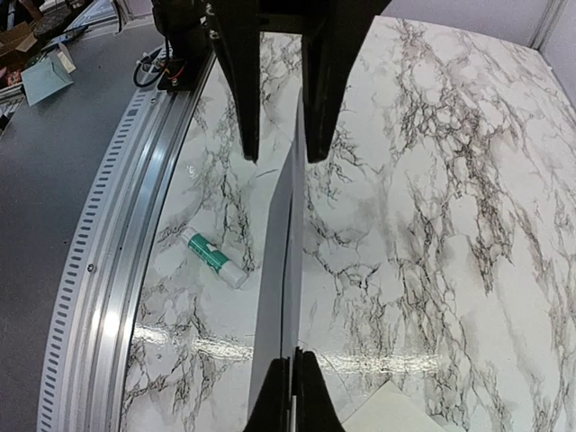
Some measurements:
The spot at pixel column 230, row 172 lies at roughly 375 millimeters from the camera.
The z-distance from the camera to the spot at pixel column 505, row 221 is 319 millimeters.
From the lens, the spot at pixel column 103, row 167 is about 399 millimeters away.
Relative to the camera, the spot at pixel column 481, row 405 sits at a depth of 232 millimeters.
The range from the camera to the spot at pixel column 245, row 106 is 104 millimeters.
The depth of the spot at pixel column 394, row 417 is 241 millimeters.
